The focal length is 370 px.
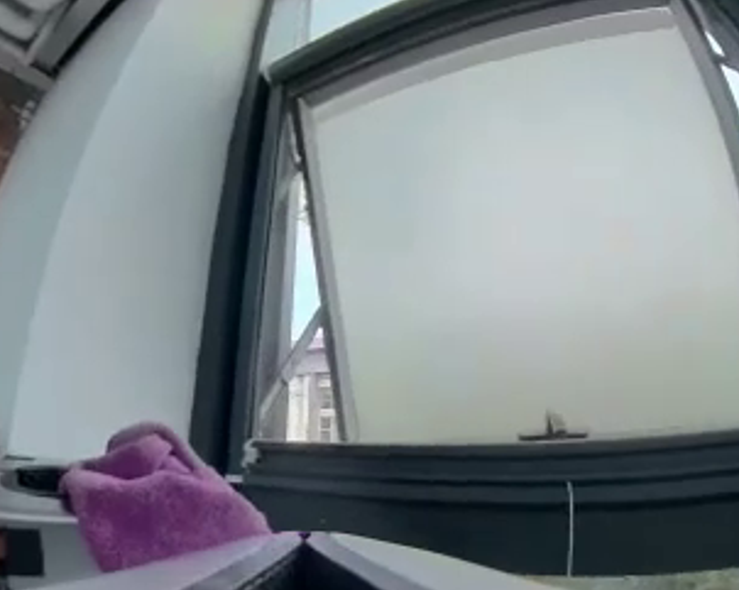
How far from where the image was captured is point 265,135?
666 mm

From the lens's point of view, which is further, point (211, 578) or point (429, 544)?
point (429, 544)

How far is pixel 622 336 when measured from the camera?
1.701 feet

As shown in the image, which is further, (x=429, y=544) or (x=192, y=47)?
(x=192, y=47)

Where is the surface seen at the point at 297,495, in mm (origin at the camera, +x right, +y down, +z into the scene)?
(-82, 240, 396)

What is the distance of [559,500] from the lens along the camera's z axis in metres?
0.293

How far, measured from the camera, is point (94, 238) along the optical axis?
373 millimetres

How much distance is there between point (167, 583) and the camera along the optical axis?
0.058 meters

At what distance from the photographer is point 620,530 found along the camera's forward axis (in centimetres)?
26.6

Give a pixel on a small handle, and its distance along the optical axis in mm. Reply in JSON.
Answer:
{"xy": [549, 429], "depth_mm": 535}

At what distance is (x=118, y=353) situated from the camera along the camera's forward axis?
14.84 inches

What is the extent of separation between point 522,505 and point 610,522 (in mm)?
83

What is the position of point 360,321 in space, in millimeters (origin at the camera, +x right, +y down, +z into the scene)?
(-16, 51, 701)

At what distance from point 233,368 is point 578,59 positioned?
818mm

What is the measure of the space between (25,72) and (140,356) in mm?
1669

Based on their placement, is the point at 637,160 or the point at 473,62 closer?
the point at 637,160

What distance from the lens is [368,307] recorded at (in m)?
0.701

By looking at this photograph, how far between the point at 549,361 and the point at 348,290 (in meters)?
0.380
